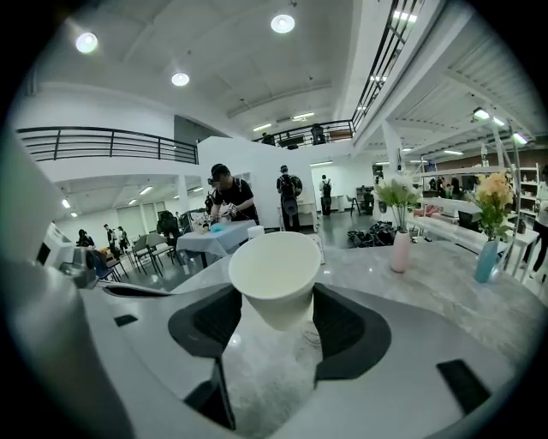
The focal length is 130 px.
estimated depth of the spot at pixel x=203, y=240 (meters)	1.1
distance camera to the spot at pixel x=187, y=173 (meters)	3.7
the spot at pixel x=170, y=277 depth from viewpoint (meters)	1.8
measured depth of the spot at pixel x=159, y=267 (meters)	2.2
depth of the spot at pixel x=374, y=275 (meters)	0.3
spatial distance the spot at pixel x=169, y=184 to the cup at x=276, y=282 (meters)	5.3
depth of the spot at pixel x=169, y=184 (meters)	3.7
